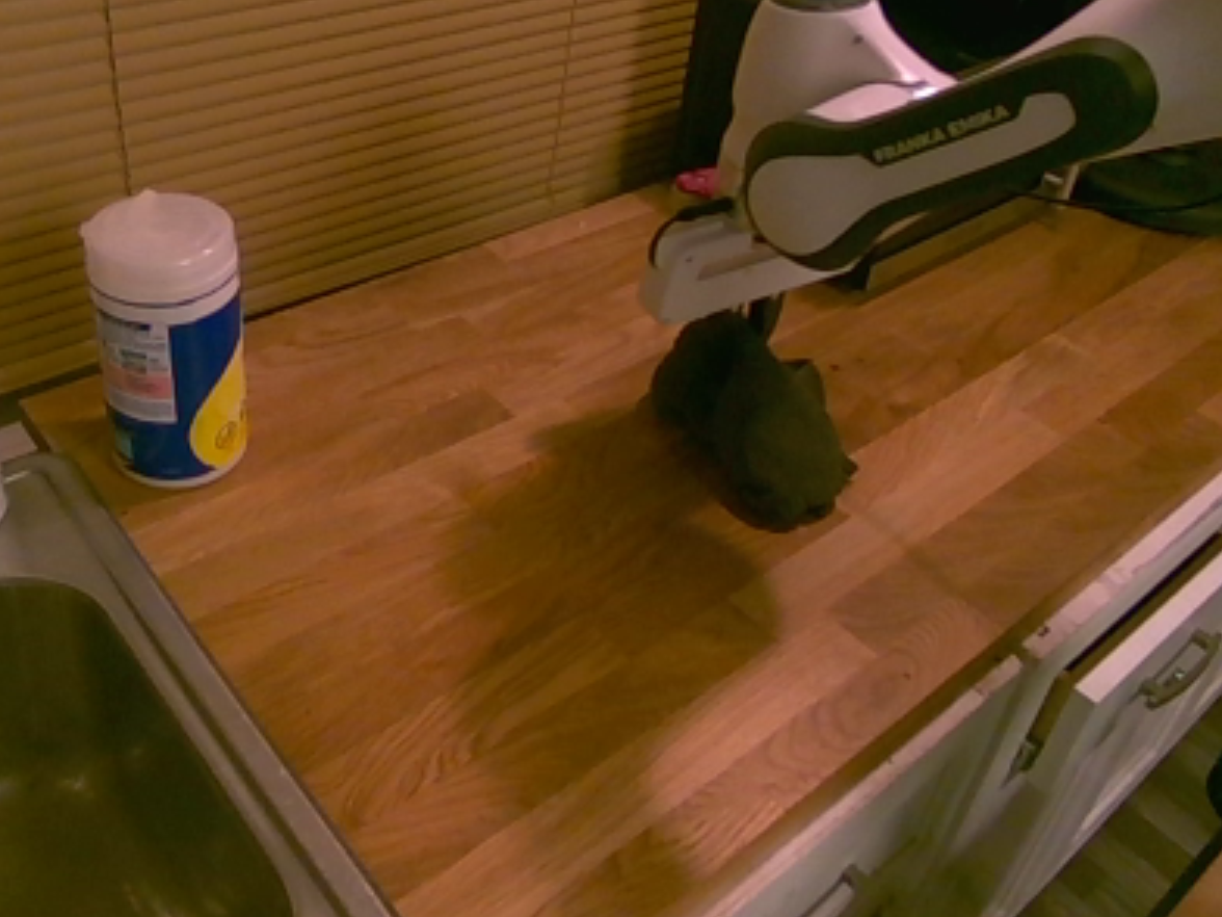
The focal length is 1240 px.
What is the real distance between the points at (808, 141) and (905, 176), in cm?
6.3
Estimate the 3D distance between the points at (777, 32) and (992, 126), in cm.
19.6
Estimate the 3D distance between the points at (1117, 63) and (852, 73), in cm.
21.6
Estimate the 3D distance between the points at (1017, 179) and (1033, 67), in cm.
6.0
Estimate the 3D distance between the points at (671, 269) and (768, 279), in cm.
10.0
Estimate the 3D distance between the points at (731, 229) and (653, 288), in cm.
7.1
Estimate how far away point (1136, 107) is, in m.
0.611
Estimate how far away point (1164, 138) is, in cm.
62.7
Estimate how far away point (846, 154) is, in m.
0.716
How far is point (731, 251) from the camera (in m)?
0.915
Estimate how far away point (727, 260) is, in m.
0.924
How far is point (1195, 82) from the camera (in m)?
0.606
